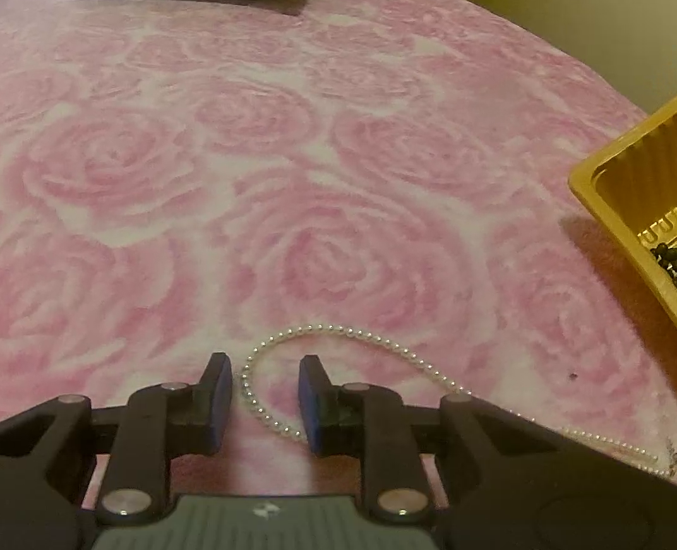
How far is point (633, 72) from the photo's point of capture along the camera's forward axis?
1244mm

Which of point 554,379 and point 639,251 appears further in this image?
point 639,251

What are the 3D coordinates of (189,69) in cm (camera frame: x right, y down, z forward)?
(-12.9, -18.5, 37.8)

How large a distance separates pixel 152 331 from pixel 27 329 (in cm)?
5.2

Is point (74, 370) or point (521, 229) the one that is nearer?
point (74, 370)

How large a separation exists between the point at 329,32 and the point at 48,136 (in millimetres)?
388

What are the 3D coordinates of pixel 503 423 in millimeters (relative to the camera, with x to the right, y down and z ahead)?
(34, 30, 88)

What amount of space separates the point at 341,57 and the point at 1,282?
0.403 m

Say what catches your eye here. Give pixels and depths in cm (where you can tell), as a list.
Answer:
- white pearl necklace (367, 336)
- pink rose bedspread (127, 182): 23.6 cm

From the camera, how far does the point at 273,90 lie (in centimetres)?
36.1

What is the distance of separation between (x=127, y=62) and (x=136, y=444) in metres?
0.417

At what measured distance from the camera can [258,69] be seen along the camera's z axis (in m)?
0.396

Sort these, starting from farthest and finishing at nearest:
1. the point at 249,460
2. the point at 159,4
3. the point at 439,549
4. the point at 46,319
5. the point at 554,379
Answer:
the point at 159,4 → the point at 554,379 → the point at 46,319 → the point at 249,460 → the point at 439,549

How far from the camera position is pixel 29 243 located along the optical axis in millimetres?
187

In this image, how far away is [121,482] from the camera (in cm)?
6.2

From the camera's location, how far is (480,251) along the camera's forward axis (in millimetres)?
239

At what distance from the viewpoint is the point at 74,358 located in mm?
150

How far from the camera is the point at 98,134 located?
0.271m
